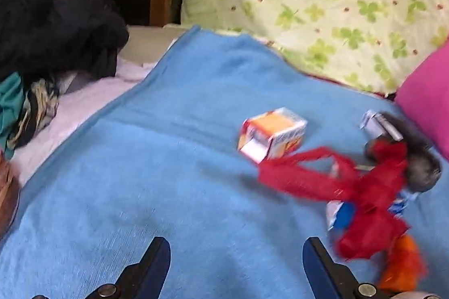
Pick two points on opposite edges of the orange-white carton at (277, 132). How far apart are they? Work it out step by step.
Actual size ≈ 10.0 cm
Opposite edges: (237, 145), (306, 124)
Size in the image = √((306 − 237)² + (145 − 124)²) = 72 px
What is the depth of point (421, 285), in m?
0.192
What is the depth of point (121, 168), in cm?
27.8
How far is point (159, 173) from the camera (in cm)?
27.9
